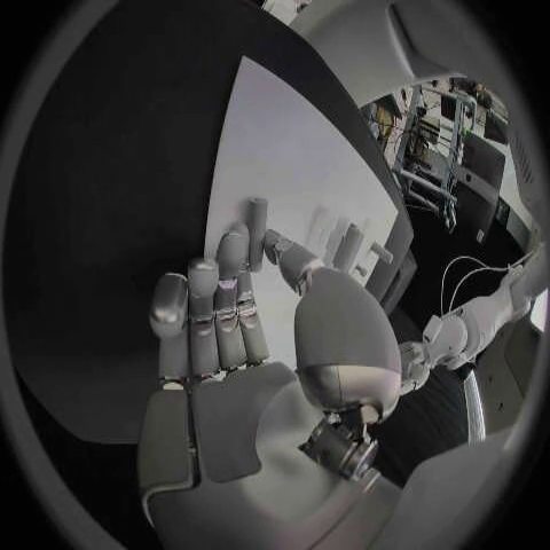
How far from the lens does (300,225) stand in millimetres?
156

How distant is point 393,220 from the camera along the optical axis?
0.292 meters

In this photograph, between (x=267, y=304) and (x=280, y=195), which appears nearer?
(x=280, y=195)

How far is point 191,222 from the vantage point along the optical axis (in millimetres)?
107

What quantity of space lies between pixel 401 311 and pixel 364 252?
9.427 ft

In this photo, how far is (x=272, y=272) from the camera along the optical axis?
0.541ft

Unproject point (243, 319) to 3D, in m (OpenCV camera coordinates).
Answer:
(-0.020, 0.026, 0.112)

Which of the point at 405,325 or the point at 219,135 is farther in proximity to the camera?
the point at 405,325

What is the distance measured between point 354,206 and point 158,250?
0.233 metres

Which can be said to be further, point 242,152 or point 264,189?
point 264,189

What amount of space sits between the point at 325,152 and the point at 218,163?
0.349 feet

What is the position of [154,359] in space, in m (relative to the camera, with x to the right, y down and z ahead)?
(-0.138, 0.080, 0.139)

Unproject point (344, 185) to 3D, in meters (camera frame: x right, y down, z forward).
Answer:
(0.089, -0.088, 0.163)

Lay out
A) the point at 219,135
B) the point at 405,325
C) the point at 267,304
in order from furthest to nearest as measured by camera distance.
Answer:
the point at 405,325 → the point at 267,304 → the point at 219,135

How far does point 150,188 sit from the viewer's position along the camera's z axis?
0.263ft

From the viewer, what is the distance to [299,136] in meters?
0.112

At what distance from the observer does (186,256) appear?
11.6 cm

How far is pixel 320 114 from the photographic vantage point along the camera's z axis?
4.34 inches

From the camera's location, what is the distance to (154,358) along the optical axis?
13.9 centimetres

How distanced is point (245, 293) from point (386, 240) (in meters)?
0.373

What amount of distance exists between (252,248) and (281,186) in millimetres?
51

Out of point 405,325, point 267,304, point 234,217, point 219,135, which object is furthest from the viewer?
point 405,325

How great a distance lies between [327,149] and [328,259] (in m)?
0.115
